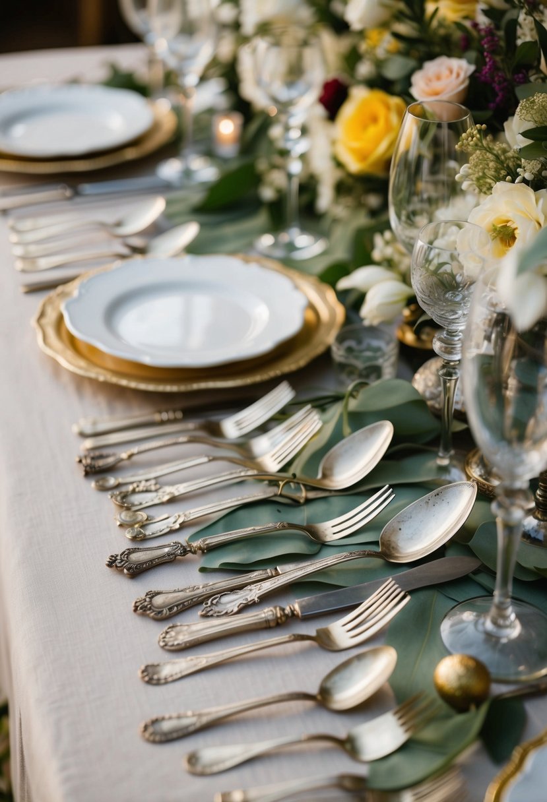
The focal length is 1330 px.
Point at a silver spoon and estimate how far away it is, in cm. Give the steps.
Pixel: (328, 471)
Endpoints: (114, 502), (386, 449)
Apparent size = √((386 − 114)² + (502 − 449)²) = 277 px
Physical size ≈ 20.8 cm
Depth = focal length × physical size ÷ apparent size = 1330 × 20.8 ÷ 277 = 99.9 cm
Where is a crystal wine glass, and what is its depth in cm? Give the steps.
Pixel: (449, 308)
Endpoints: (447, 479), (449, 222)
Apparent size = √((449 − 447)² + (479 − 222)²) = 257 px
Physical size ≈ 18.0 cm
Depth = focal length × physical size ÷ apparent size = 1330 × 18.0 ÷ 257 = 93.2 cm
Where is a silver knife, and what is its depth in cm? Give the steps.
Pixel: (315, 605)
Endpoints: (161, 643), (479, 561)
Apparent size = √((479 − 161)² + (643 − 561)²) = 328 px
Physical size ≈ 21.7 cm
Depth = focal length × physical size ÷ apparent size = 1330 × 21.7 ÷ 328 = 88.0 cm
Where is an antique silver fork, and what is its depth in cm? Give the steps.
Pixel: (210, 542)
Endpoints: (109, 559), (393, 496)
Apparent size = √((393 − 109)² + (559 − 496)²) = 291 px
Physical size ≈ 20.6 cm
Depth = focal length × physical size ÷ apparent size = 1330 × 20.6 ÷ 291 = 94.2 cm
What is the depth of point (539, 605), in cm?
89.2
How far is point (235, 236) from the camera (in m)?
1.395
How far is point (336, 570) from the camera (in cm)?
91.9
